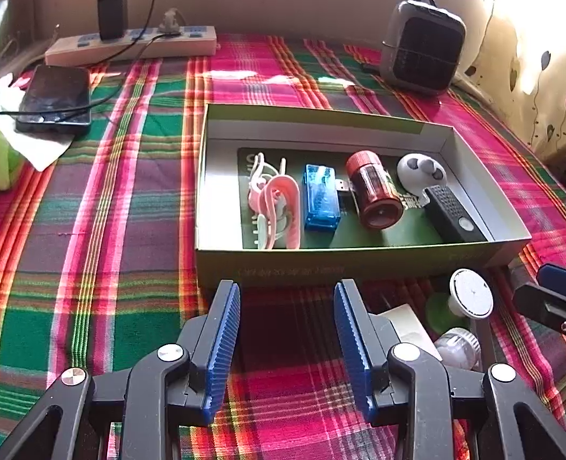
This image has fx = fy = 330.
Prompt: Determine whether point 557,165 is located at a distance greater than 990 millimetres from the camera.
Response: No.

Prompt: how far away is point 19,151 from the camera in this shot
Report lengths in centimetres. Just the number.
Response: 17.5

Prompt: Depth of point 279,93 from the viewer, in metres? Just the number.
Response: 0.351

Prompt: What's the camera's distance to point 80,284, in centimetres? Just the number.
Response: 16.7

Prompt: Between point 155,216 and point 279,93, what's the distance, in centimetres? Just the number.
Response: 21.9

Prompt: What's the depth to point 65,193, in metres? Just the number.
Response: 0.208

